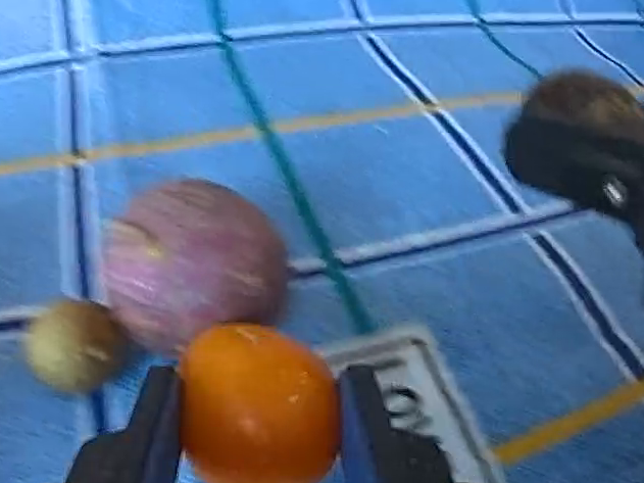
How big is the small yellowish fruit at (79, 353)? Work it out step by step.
Real size ≈ 2.4 cm
Endpoints: (46, 308), (103, 384)
Apparent size = √((103 - 46)² + (384 - 308)²) = 95 px
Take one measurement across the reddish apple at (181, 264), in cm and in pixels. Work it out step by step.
Real size ≈ 4.7 cm
Endpoints: (100, 291), (279, 232)
Apparent size = √((279 - 100)² + (291 - 232)²) = 188 px
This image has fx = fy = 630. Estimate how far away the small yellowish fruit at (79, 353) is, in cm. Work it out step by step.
Depth = focal length · real size / apparent size = 630 · 2.4 / 95 = 15.9 cm
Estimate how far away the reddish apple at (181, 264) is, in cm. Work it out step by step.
Depth = focal length · real size / apparent size = 630 · 4.7 / 188 = 15.8 cm
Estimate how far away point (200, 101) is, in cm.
27.1
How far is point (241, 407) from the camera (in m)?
0.112
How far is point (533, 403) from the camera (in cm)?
16.0
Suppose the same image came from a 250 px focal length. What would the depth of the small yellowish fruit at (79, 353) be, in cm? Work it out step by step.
Depth = focal length · real size / apparent size = 250 · 2.4 / 95 = 6.3 cm
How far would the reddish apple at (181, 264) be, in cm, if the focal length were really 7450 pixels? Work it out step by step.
Depth = focal length · real size / apparent size = 7450 · 4.7 / 188 = 186.2 cm
